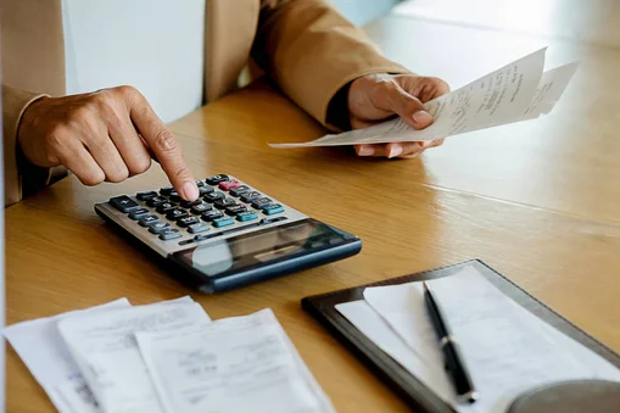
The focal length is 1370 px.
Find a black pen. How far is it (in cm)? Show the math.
Position in the image: (451, 351)
Endpoints: (424, 283), (470, 402)
Size in pixels = sqrt((470 - 424)^2 + (402 - 283)^2) = 128 px
Actual size: about 8.5 cm
Distance from the camera = focal length * actual size / size in pixels = 1370 * 8.5 / 128 = 91.0 cm
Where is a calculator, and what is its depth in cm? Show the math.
Position in the image: (225, 233)
Endpoints: (94, 208), (359, 250)
Size in pixels = sqrt((359 - 94)^2 + (250 - 208)^2) = 268 px
Actual size: about 21.0 cm
Distance from the camera = focal length * actual size / size in pixels = 1370 * 21.0 / 268 = 107.4 cm
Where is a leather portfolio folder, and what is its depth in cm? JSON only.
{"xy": [536, 409], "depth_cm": 86.0}
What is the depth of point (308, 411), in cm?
87.3
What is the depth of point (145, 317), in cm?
97.0
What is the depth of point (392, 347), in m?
0.938
